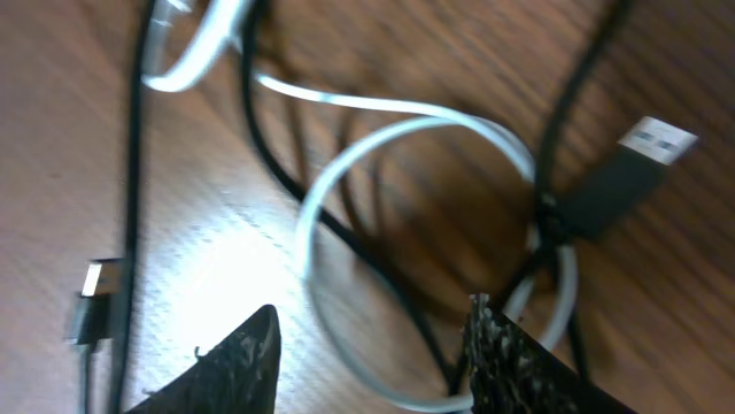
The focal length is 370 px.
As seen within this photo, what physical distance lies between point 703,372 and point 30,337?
0.24 meters

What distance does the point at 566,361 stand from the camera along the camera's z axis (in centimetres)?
12.4

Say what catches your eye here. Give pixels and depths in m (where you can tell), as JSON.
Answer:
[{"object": "black USB plug", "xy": [626, 173], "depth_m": 0.113}, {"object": "white cable", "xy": [308, 224]}]

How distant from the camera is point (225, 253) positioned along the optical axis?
0.13 metres

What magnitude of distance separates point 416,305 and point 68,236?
13.3 centimetres

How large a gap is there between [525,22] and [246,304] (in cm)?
13.3

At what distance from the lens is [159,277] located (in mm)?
138

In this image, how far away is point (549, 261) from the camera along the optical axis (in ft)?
0.40

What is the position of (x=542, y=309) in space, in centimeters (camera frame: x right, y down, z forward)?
(5.9, 3.5, 12.3)

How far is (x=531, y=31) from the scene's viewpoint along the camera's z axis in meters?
0.12

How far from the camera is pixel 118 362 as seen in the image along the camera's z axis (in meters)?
0.14

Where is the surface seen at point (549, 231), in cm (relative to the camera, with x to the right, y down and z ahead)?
(5.9, 0.8, 11.9)

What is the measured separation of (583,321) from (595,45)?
0.09 metres

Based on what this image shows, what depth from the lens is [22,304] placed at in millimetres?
146

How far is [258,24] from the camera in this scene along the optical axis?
0.12 m

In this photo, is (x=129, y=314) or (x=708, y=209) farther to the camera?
(x=129, y=314)

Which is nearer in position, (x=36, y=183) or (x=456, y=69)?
(x=456, y=69)
